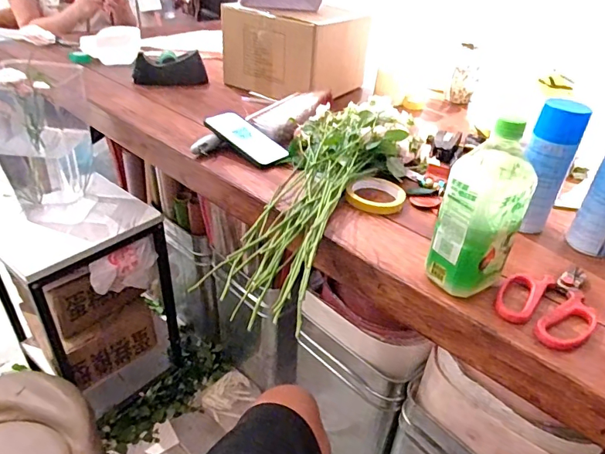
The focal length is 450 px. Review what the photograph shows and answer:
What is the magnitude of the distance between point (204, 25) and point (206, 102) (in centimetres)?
92.6

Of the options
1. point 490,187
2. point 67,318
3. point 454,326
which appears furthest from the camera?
point 67,318

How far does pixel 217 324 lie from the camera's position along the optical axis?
1328mm

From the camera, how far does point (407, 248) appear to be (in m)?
0.63

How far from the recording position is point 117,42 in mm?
1285

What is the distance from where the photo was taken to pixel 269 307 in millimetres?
1136

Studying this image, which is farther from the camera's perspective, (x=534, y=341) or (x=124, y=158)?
(x=124, y=158)

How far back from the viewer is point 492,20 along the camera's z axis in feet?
4.01

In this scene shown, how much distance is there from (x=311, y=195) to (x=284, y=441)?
1.274 ft

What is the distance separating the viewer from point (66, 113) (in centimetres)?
91.2

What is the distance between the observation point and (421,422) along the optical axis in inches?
31.91

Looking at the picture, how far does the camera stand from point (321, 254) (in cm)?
65.0

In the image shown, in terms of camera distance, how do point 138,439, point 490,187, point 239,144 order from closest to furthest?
1. point 490,187
2. point 239,144
3. point 138,439

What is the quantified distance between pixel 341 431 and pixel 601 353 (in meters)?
0.78

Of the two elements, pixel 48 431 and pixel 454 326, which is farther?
pixel 48 431

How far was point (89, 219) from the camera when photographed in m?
1.04

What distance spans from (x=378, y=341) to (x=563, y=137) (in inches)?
18.78

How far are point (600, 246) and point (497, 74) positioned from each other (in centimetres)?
62.3

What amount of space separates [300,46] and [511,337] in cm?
78.1

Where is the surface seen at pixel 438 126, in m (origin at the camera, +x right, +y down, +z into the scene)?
(0.332, -0.246, 1.081)

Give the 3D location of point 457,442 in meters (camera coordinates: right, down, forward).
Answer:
(0.265, 0.367, 0.754)

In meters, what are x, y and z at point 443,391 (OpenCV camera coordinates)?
(0.242, 0.281, 0.755)

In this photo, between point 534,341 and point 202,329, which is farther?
point 202,329
